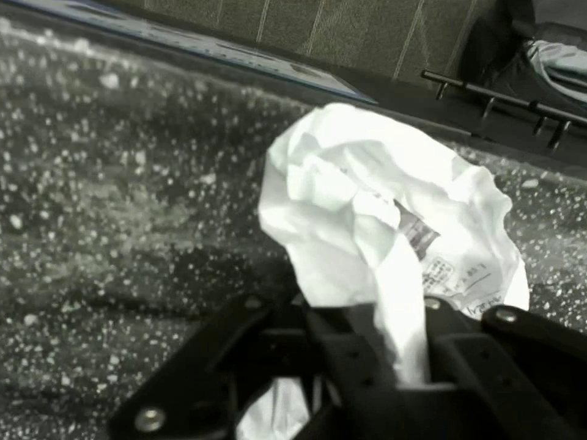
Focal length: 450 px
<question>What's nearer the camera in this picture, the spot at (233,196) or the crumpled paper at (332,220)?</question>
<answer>the crumpled paper at (332,220)</answer>
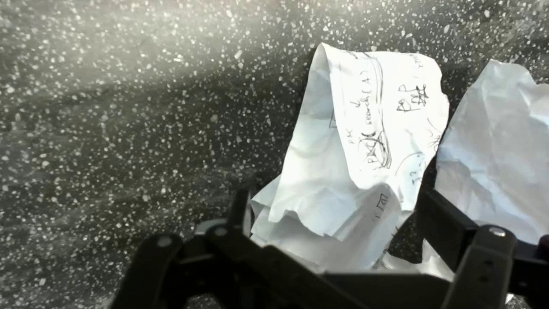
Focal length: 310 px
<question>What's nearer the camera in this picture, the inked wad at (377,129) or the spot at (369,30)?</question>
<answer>the inked wad at (377,129)</answer>
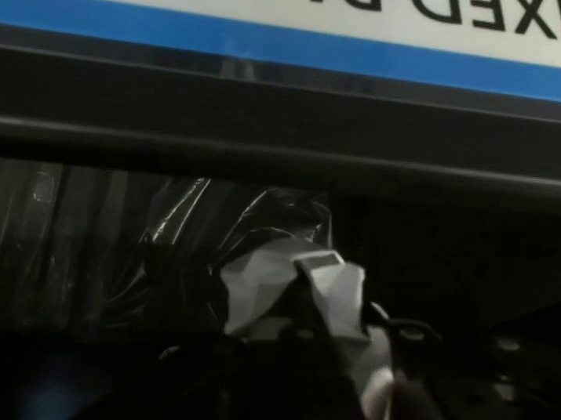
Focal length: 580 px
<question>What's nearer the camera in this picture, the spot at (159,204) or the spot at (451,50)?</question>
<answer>the spot at (451,50)</answer>
